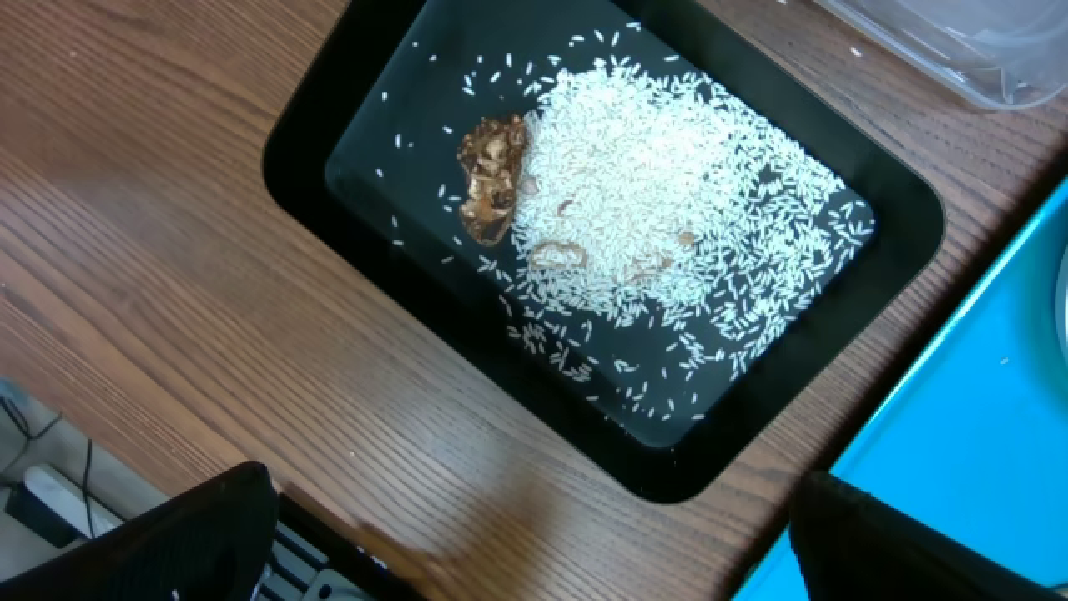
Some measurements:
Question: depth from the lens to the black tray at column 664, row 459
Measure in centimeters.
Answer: 28.9

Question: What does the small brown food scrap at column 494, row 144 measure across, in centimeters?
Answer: 2.6

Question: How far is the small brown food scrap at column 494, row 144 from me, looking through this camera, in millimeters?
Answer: 254

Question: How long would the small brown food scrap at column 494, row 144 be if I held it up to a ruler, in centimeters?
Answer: 5.9

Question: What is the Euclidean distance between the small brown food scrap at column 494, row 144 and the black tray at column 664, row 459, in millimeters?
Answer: 184

